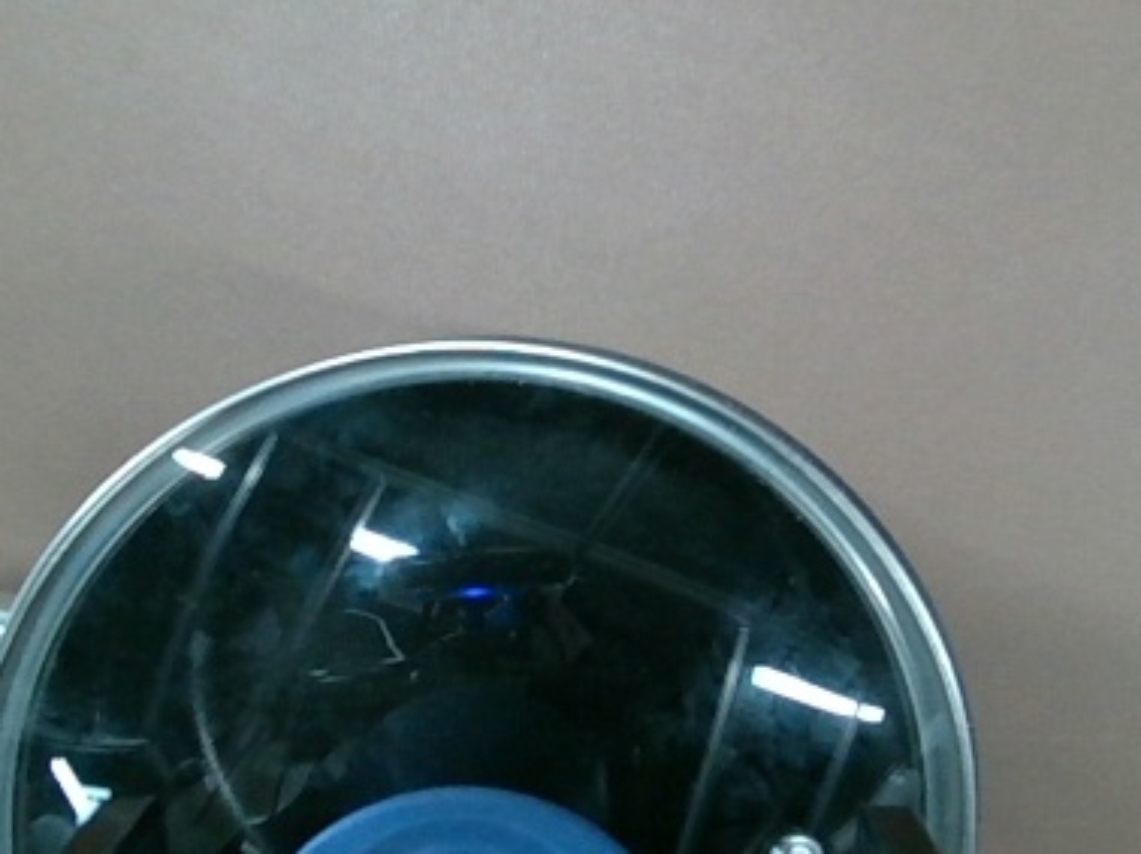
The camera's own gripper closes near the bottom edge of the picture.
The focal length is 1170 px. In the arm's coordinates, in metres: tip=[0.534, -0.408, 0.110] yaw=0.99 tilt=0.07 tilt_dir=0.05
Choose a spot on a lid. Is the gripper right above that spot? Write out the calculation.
Lid: pixel (550, 574)
Where the gripper would land: (515, 826)
Gap right in the picture ≈ 0.006 m
Gap up in the picture ≈ 0.023 m
Picture right, in the arm's axes = (cos(yaw), sin(yaw)) = (cos(0.99), sin(0.99)) = (0.549, 0.836)
Picture up, in the arm's axes = (-sin(yaw), cos(yaw)) = (-0.836, 0.549)
Move = gap right × picture right + gap up × picture up = 0.006 × (0.549, 0.836) + 0.023 × (-0.836, 0.549) = (-0.016, 0.018) m
Goal = tip + move = (0.534, -0.408) + (-0.016, 0.018) = (0.518, -0.390) m
Length of the move = √((-0.016)² + 0.018²) = 0.024 m
Lined up (within 0.02 m)? 0.024 ≥ 0.02, so no
